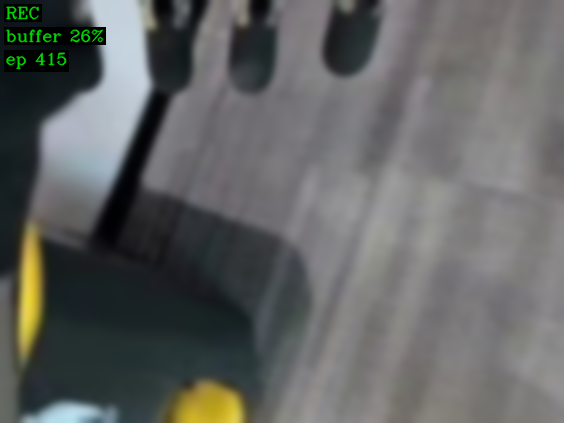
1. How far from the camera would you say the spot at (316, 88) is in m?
0.801
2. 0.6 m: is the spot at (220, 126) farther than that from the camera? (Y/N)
Y.
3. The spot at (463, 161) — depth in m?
0.715
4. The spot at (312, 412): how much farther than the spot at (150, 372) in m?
0.139
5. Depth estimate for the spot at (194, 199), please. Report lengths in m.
0.829
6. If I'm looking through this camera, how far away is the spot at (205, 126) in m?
0.853
